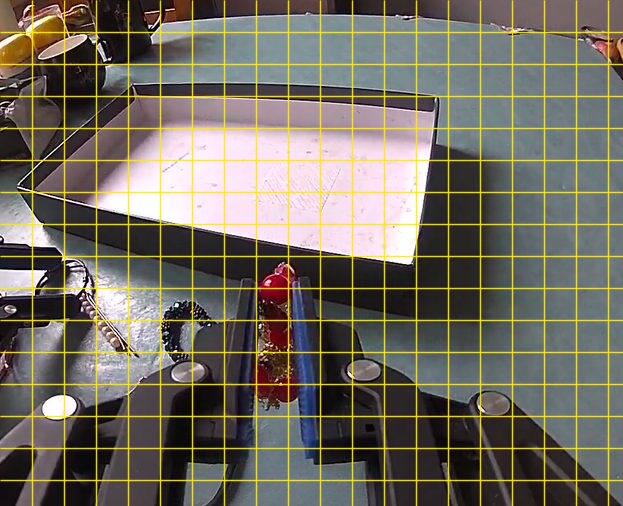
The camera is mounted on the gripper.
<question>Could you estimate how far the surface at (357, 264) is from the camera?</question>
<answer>Its depth is about 7.7 inches.</answer>
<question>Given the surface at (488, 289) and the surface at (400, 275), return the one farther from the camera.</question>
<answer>It would be the surface at (488, 289).</answer>
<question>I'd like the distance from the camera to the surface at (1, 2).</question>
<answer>Close to 18.6 inches.</answer>
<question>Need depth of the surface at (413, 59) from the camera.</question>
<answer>Estimated at 17.1 inches.</answer>
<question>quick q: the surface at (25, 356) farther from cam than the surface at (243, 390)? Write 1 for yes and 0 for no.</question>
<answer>1</answer>
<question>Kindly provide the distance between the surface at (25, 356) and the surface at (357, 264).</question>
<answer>It comes to 8.2 inches.</answer>
